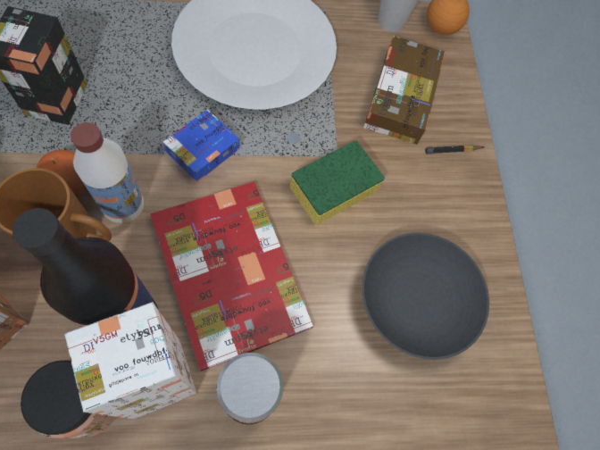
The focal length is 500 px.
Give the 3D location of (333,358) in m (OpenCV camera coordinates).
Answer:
(0.042, 0.168, 0.631)

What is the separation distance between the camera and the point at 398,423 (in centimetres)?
60.8

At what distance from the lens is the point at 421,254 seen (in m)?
0.68

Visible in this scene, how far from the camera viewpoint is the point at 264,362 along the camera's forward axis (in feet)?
1.65

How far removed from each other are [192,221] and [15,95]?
29.5cm

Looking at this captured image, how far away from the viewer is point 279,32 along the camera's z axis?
82.0 cm

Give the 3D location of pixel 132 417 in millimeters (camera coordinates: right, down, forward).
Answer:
(-187, 216, 560)

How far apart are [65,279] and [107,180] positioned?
0.19 metres

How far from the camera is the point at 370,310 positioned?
628mm

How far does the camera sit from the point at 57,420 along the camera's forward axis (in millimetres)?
477

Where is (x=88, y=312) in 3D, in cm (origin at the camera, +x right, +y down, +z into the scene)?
(-18.5, 7.7, 43.8)

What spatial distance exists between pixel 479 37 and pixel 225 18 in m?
1.48

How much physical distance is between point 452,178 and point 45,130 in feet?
1.95

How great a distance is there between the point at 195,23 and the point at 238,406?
1.963 feet

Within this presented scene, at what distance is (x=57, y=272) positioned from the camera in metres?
0.39

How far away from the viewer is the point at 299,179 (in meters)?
0.68

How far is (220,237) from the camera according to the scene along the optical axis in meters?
0.67

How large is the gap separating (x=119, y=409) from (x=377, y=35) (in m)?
0.69
